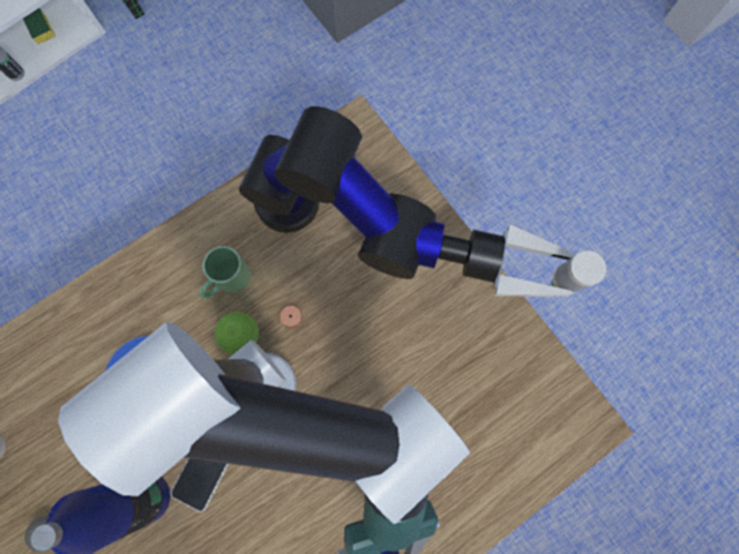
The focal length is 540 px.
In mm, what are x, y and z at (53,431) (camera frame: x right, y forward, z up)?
(-582, 998, -284)

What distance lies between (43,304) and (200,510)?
0.502 meters

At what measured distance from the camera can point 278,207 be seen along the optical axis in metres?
0.956

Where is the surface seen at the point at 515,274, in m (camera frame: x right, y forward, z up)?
(0.474, 1.759, 0.009)

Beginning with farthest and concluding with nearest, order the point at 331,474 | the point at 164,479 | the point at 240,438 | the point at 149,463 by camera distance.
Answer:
the point at 164,479
the point at 331,474
the point at 240,438
the point at 149,463

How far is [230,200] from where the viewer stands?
1103 millimetres

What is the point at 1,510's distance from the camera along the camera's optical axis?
3.169 feet

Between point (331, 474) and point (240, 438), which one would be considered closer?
point (240, 438)

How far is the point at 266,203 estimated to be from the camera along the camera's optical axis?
3.171 ft

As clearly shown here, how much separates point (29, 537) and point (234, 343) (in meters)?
0.459

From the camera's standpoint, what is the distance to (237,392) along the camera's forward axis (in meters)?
0.416

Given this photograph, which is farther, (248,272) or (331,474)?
(248,272)

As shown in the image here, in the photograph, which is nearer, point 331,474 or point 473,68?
point 331,474

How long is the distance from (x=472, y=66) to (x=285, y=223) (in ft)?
4.014

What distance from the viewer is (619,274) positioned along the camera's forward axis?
1756mm

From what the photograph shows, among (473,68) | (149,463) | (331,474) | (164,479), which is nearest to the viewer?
(149,463)

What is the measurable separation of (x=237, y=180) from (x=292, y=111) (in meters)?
0.879

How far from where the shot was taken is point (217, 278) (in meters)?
1.060

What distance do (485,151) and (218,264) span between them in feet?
3.729

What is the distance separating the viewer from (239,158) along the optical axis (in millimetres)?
1863

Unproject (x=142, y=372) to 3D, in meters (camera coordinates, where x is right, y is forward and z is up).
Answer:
(-0.157, 0.374, -0.066)

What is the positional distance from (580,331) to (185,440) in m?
1.551

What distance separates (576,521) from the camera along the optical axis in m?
1.582
